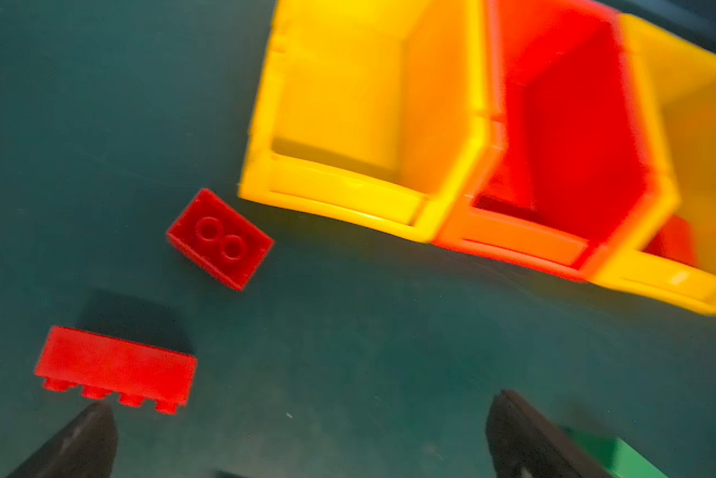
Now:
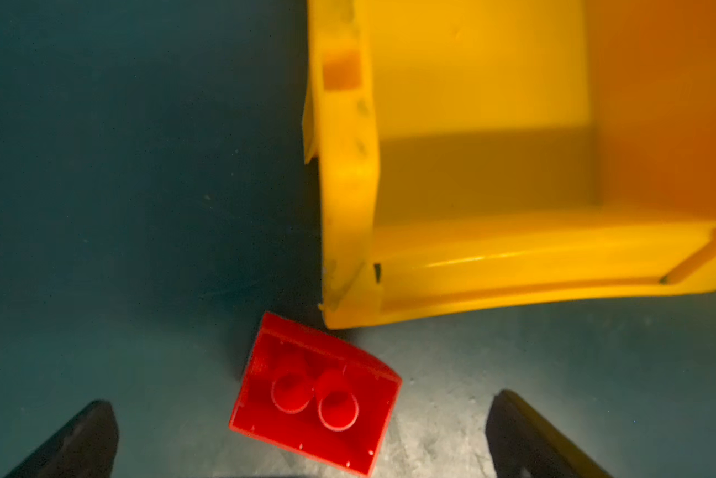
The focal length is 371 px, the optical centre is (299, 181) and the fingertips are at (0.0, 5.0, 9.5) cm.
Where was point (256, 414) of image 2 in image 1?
[186, 233]
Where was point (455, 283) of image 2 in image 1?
[307, 189]
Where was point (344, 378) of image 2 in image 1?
[239, 234]
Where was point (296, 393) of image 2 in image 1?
[210, 233]
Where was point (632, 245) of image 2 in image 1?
[390, 193]
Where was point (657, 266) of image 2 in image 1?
[403, 215]
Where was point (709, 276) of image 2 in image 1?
[423, 224]
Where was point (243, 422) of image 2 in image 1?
[177, 233]
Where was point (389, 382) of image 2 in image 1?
[265, 242]
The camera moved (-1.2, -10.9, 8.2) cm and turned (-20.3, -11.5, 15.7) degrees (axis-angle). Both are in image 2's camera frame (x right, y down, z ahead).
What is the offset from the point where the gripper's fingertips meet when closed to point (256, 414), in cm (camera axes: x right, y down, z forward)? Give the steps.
Match in image 1: (186, 233)
Lens distortion: small
Without the rotation = (186, 233) rotated by (20.3, 11.5, -15.7) degrees = (263, 120)
Shift in y = 120 − 414 = -294 px
Pixels from centre = 120 − 181 = -61 px
Depth = (focal length × move down − pixels from centre × move ahead) ÷ shift = (371 × (-10.9) − (-61) × 8.2) ÷ (-294) = (-4043.9 − (-500.2)) ÷ (-294) = -3543.7 ÷ (-294) = 12.1 cm
Right of the camera ≈ -1.4 cm
Down from the camera ≈ 7.1 cm
From the fingertips = (right, down, depth) − fingertips = (-1.4, 7.1, 12.1) − (0.0, 5.0, 9.5) = (-1.4, 2.1, 2.6) cm
Between the fingers? no
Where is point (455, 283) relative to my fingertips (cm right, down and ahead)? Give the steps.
Match in image 1: (307, 189)
Lens distortion: small
Without the rotation = (307, 189) rotated by (20.3, 11.5, -15.7) degrees = (368, 39)
Shift in y = 39 − 283 = -244 px
Pixels from centre = 39 − 181 = -142 px
Depth = (focal length × move down − pixels from centre × move ahead) ÷ shift = (371 × (-10.9) − (-142) × 8.2) ÷ (-244) = (-4043.9 − (-1164.4)) ÷ (-244) = -2879.5 ÷ (-244) = 11.8 cm
Right of the camera ≈ 5.0 cm
Down from the camera ≈ 3.0 cm
From the fingertips = (right, down, depth) − fingertips = (5.0, 3.0, 11.8) − (0.0, 5.0, 9.5) = (5.0, -2.0, 2.3) cm
Between the fingers? no
